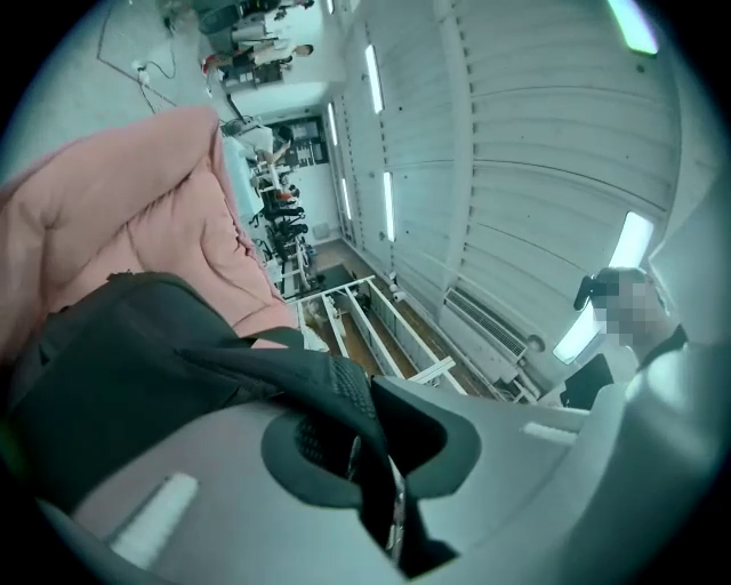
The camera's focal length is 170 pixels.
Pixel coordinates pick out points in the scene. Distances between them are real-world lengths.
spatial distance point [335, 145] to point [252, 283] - 17.8 feet
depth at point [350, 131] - 12.2 feet
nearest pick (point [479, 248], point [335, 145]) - point [479, 248]
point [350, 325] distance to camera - 10.2 feet
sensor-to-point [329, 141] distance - 13.1 feet
